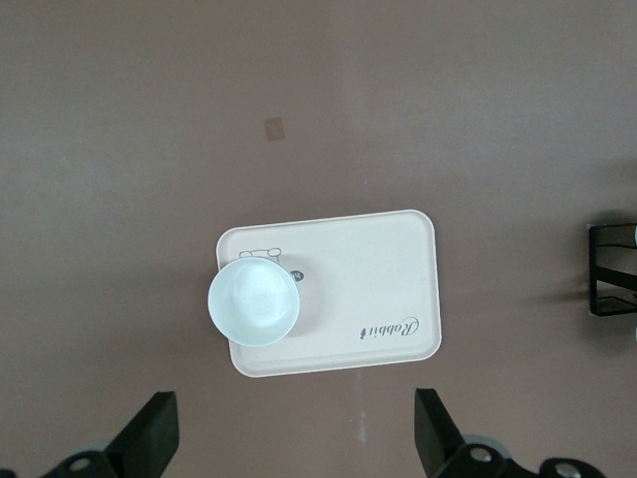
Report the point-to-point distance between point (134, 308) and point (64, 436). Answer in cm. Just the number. 23.3
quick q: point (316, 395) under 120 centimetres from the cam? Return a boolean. true
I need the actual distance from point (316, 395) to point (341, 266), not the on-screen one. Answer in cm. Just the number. 19.9
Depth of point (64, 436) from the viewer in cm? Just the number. 60.1
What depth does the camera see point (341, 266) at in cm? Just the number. 56.8
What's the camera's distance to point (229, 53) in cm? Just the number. 54.0
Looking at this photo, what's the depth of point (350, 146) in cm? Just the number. 55.1
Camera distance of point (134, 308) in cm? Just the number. 58.0
